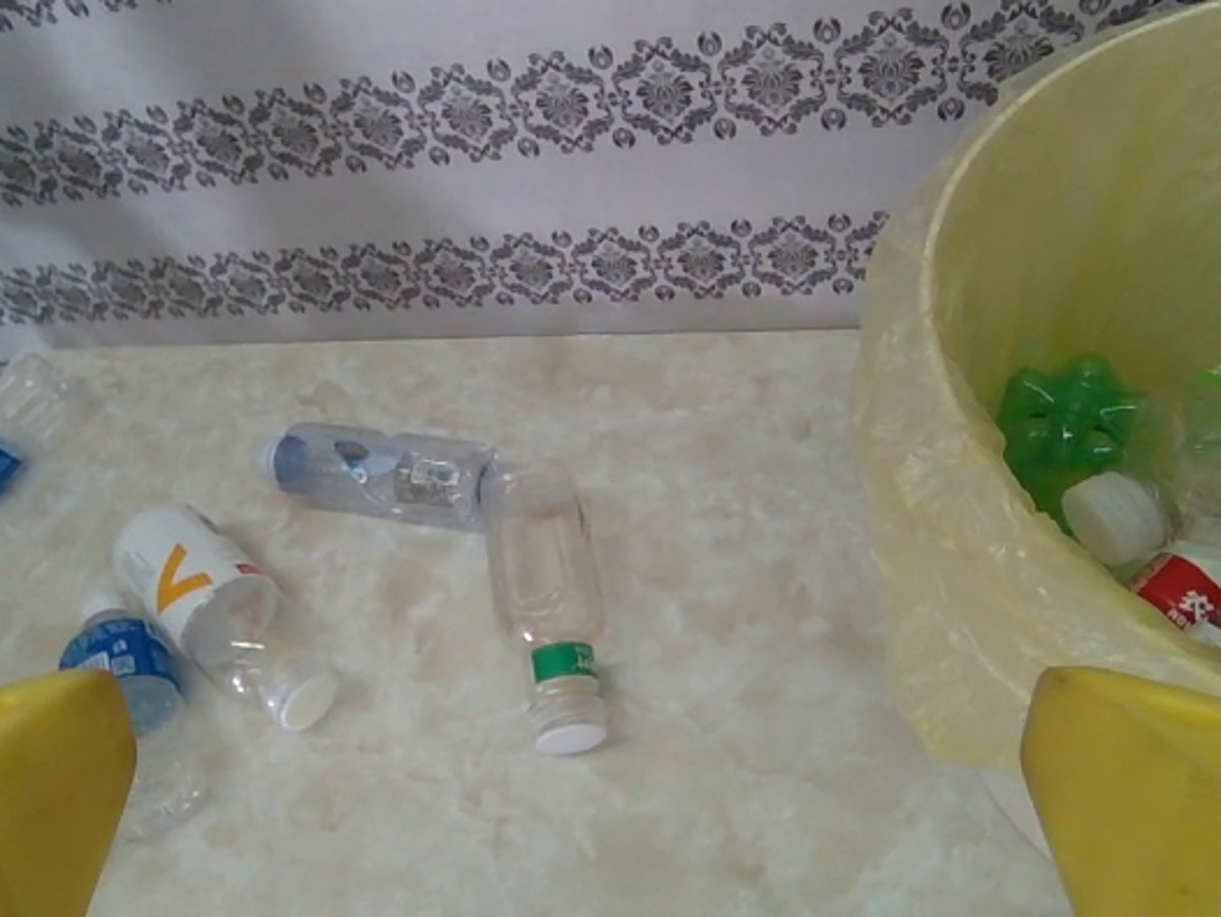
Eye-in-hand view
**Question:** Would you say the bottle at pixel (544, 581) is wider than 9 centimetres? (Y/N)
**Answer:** N

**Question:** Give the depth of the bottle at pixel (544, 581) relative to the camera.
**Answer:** 53.9 centimetres

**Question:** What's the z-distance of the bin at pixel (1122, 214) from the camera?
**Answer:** 35.1 centimetres

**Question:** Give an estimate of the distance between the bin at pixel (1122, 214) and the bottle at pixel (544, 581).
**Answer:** 35.0 centimetres

